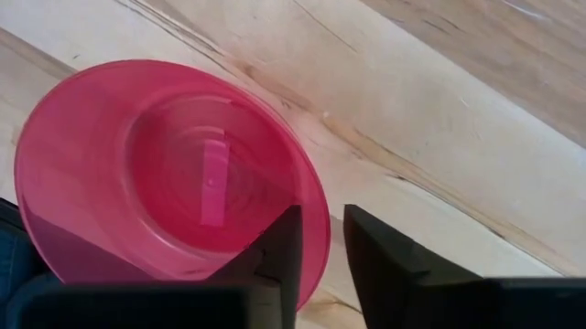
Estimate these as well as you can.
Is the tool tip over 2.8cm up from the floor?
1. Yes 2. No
1
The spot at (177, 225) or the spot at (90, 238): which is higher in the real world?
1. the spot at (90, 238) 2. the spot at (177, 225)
1
